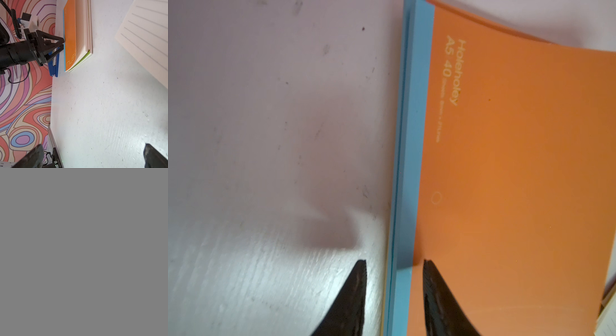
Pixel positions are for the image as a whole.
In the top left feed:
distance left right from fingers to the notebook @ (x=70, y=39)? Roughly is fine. Left: 8 centimeters.
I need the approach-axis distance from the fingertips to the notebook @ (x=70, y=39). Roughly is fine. 28 centimeters.
